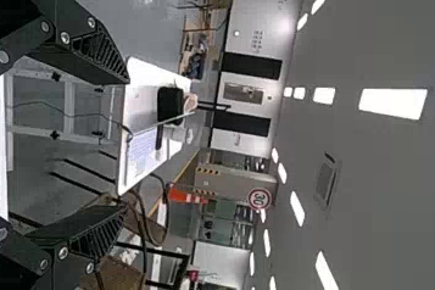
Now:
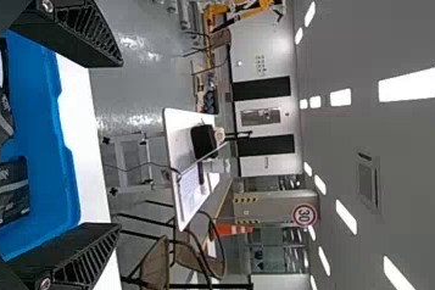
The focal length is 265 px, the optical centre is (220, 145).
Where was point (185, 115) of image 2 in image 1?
[156, 71]
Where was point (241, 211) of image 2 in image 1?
[202, 181]
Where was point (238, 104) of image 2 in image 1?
[224, 74]
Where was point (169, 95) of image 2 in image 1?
[154, 46]
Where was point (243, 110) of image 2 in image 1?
[227, 82]
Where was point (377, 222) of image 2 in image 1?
[322, 220]
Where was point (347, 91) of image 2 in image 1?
[332, 91]
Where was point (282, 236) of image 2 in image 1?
[235, 212]
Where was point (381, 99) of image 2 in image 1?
[361, 107]
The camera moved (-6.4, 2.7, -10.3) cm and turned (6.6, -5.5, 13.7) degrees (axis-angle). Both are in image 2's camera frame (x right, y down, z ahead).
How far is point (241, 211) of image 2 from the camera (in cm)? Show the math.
Match in image 1: (202, 181)
Lens distortion: small
Corrected for the turn = (202, 181) rotated by (-6.6, 5.5, -13.7) degrees = (240, 213)
Shift in y = 213 − 211 = 2 px, too small to triangulate
Estimated depth ≈ 839.3 cm
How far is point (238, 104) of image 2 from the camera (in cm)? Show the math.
Match in image 1: (224, 74)
Lens distortion: small
Corrected for the turn = (224, 74) rotated by (-6.6, 5.5, -13.7) degrees = (236, 103)
Shift in x = 236 − 238 = -2 px, too small to triangulate
Estimated depth ≈ 960.4 cm
